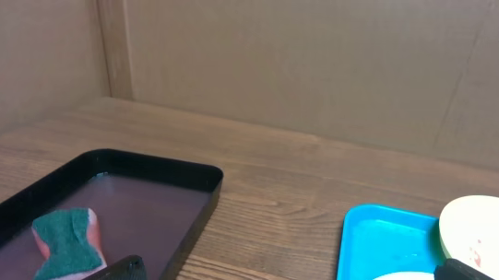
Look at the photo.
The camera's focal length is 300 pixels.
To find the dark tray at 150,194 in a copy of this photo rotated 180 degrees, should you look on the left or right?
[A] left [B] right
B
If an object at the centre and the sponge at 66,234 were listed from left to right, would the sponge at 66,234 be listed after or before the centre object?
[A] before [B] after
A
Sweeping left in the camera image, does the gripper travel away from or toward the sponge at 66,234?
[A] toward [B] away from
A
